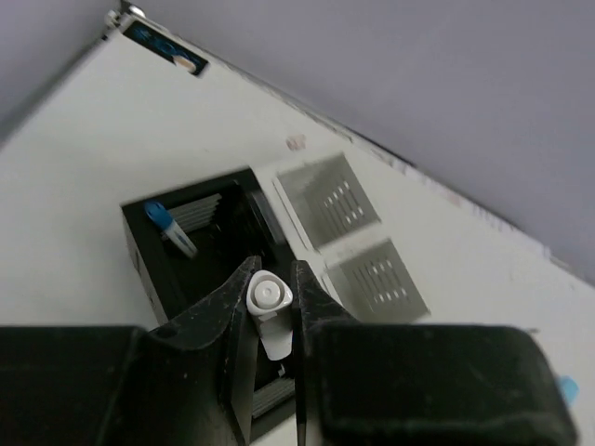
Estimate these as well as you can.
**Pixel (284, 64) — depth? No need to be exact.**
About 50 cm.

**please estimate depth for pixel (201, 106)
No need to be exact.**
46 cm or so.

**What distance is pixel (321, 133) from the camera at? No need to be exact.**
About 51 cm.

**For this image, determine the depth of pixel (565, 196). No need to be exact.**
I'd say 52 cm.

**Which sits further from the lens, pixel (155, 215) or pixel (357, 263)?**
The farther one is pixel (357, 263).

